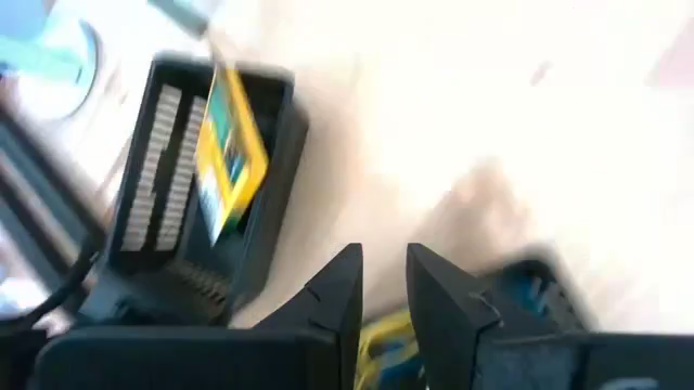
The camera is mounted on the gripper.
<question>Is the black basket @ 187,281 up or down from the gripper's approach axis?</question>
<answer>down</answer>
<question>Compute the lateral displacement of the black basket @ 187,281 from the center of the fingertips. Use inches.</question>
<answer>5 to the left</answer>
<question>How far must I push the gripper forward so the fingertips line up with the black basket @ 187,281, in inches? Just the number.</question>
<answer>5</answer>
